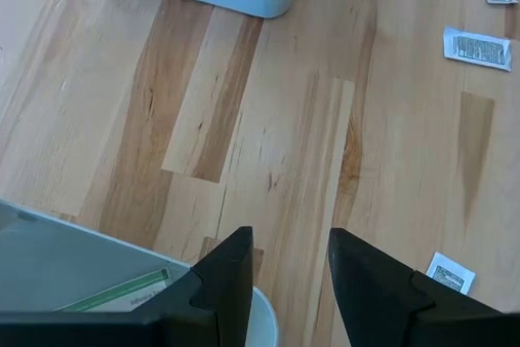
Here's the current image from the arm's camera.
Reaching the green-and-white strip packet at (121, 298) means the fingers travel 10.6 cm to the left, 8.7 cm down and 8.4 cm forward.
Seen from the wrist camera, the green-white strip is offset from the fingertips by 8.3 cm to the left.
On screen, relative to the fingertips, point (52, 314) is lower.
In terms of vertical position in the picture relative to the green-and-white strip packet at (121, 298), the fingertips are further up.
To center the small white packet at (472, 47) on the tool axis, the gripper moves 17.8 cm to the right and 7.4 cm up.
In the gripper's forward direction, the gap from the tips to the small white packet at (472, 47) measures 23.1 cm.
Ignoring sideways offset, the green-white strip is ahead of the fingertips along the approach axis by 9.1 cm.
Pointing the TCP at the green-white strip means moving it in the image down.
